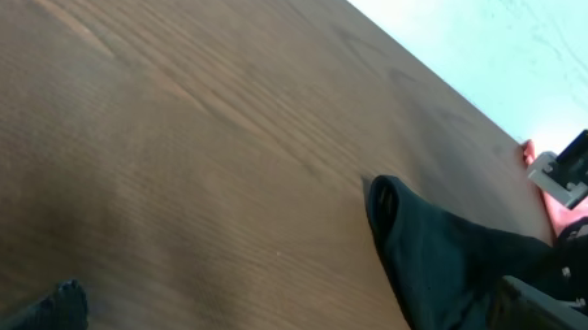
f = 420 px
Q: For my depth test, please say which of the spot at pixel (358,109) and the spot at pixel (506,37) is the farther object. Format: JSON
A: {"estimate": "spot at pixel (506,37)"}
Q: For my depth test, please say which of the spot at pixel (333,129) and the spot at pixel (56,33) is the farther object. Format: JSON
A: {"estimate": "spot at pixel (333,129)"}
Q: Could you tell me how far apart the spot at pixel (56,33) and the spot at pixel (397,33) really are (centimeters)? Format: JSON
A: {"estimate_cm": 49.6}
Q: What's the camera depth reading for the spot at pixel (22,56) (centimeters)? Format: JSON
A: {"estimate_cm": 23.0}
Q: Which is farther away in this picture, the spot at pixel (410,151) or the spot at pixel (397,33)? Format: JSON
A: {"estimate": "spot at pixel (397,33)"}
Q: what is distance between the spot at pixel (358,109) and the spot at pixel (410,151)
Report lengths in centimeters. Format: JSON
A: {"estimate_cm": 8.3}
